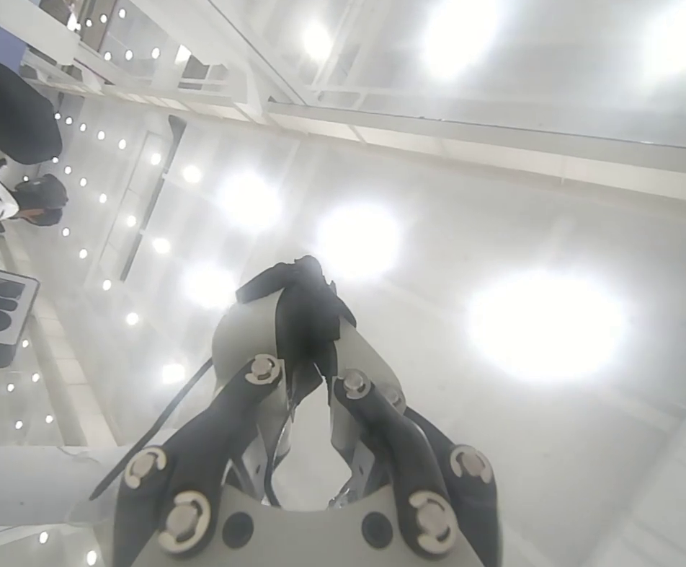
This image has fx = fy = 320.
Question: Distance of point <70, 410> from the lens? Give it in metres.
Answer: 4.65 m

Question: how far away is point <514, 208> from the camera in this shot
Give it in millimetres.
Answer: 4114 mm

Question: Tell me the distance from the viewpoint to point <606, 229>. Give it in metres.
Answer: 3.75 m

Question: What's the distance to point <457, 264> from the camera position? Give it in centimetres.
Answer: 422 cm

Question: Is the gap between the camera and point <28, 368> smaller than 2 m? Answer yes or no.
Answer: no

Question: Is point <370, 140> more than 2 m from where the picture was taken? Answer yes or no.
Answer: yes

